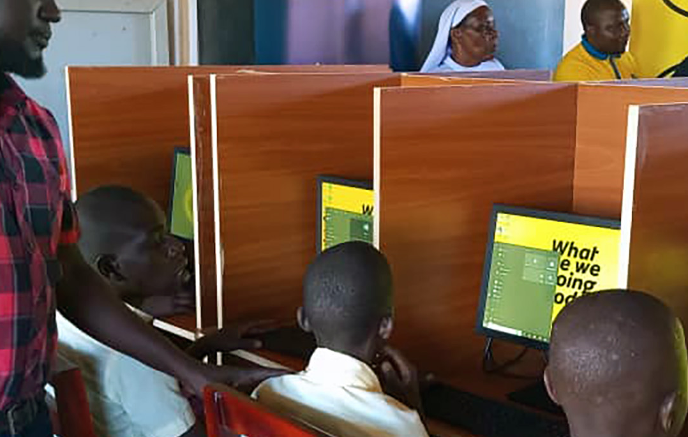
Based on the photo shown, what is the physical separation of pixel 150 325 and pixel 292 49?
7.59ft

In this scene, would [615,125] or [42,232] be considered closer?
[42,232]

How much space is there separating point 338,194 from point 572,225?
635 mm

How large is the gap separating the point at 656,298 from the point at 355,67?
6.23 feet

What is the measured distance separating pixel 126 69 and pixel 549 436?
5.66ft

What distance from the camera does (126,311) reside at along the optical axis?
1.90 m

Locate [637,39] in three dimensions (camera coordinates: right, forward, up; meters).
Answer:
(1.45, 5.28, 0.89)

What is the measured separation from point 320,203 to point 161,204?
2.23 feet

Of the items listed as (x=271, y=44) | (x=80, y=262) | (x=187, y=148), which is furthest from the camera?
(x=271, y=44)

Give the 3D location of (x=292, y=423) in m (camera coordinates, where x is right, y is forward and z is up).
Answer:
(-0.07, 1.35, -0.26)

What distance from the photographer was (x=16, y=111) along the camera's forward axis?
5.33 feet

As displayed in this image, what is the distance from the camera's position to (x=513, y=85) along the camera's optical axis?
2285mm

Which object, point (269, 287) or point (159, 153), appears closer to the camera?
point (269, 287)

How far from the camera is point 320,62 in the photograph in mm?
4246

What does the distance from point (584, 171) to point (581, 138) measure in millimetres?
73

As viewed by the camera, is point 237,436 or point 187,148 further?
point 187,148

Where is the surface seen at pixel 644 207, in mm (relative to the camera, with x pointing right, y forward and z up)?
(474, 1675, 18)

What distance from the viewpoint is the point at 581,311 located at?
134 centimetres

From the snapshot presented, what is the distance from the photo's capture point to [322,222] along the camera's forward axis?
2.62 metres

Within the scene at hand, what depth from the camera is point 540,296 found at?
2.18 meters

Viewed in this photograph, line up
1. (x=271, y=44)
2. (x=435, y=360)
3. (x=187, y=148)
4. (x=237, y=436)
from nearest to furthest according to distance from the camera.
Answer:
(x=237, y=436) → (x=435, y=360) → (x=187, y=148) → (x=271, y=44)

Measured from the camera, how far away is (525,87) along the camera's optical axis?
7.51ft

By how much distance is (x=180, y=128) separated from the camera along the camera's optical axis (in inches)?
124
